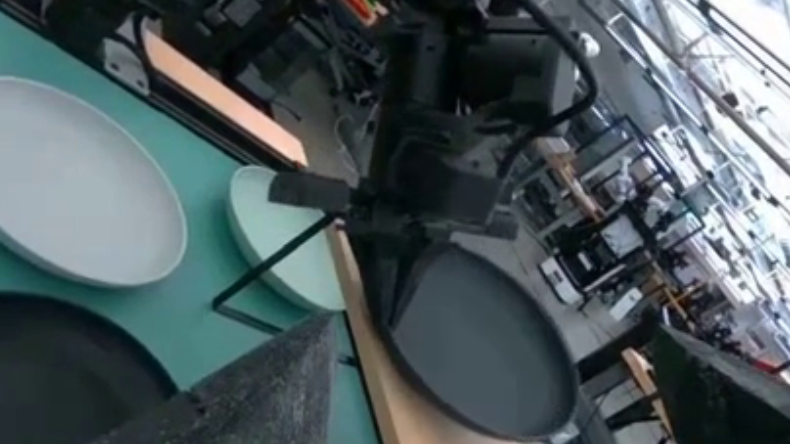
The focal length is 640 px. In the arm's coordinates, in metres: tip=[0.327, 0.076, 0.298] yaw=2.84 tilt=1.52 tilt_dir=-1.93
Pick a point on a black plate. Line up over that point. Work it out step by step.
Black plate: pixel (6, 376)
Where the gripper would land: below the picture
Error right in the picture: about -0.045 m
Error up in the picture: about 0.203 m
Picture right, in the arm's axes = (cos(yaw), sin(yaw)) = (cos(2.84), sin(2.84)) = (-0.955, 0.297)
Picture up, in the arm's axes = (-sin(yaw), cos(yaw)) = (-0.297, -0.955)
Move = error right * picture right + error up * picture up = -0.045 * (-0.955, 0.297) + 0.203 * (-0.297, -0.955) = (-0.017, -0.207) m
Target = tip + move = (0.327, 0.076) + (-0.017, -0.207) = (0.310, -0.131) m
Distance to move = sqrt((-0.017)^2 + (-0.207)^2) = 0.208 m
Lined up to begin with (within 0.02 m)? 0.208 >= 0.02, so no
